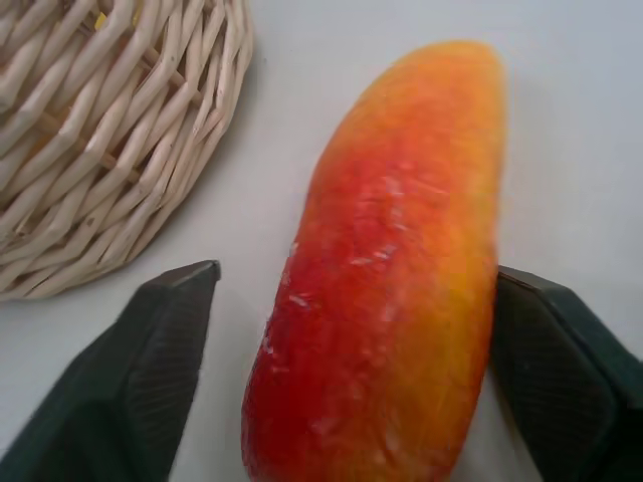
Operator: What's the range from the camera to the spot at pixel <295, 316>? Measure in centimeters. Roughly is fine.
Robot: roughly 7 cm
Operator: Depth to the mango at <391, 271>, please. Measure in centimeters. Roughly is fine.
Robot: roughly 7 cm
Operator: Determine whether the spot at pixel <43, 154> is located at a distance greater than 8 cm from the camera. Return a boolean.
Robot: true
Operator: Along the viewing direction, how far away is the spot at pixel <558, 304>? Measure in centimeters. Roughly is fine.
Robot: roughly 7 cm
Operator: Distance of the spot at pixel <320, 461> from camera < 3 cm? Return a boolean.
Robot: false
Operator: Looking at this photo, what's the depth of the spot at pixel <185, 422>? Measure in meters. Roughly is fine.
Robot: roughly 0.08 m
